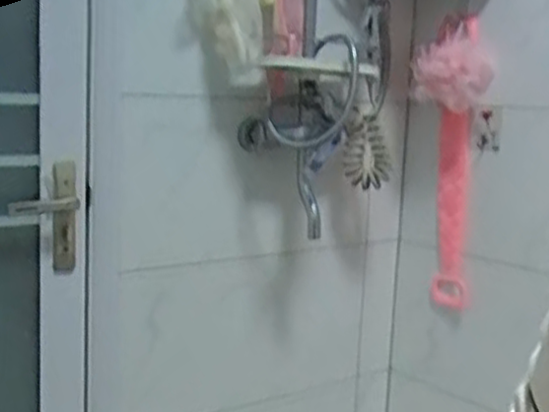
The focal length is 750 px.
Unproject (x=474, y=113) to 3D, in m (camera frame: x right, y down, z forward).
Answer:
(0.385, -0.177, 1.464)

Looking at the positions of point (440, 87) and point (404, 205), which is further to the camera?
point (404, 205)

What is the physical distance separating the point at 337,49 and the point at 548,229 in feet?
1.753

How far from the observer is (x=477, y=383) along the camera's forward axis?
4.858 feet

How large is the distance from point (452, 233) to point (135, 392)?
2.304 feet

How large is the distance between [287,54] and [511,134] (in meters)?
0.475

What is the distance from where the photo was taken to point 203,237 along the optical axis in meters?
1.448

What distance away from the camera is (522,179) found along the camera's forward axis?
1474mm

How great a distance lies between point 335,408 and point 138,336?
571 millimetres

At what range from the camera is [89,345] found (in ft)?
4.077

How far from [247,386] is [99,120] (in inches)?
25.44

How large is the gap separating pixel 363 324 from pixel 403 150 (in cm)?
39.1

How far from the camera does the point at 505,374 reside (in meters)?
1.472

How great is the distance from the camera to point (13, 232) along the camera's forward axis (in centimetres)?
113.7

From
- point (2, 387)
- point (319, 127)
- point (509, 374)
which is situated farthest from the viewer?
point (509, 374)

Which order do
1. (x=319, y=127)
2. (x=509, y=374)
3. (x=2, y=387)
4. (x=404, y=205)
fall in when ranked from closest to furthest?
(x=2, y=387)
(x=319, y=127)
(x=509, y=374)
(x=404, y=205)

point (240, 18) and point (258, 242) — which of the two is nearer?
point (240, 18)

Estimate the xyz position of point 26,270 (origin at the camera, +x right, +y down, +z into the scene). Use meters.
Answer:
(-0.389, 0.101, 1.162)

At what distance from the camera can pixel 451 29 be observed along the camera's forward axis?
1485mm

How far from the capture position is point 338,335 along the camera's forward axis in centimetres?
163.2

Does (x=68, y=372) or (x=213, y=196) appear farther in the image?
(x=213, y=196)

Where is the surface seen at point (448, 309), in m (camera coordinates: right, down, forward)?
(0.360, 0.215, 1.569)

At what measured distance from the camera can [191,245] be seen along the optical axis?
1407mm
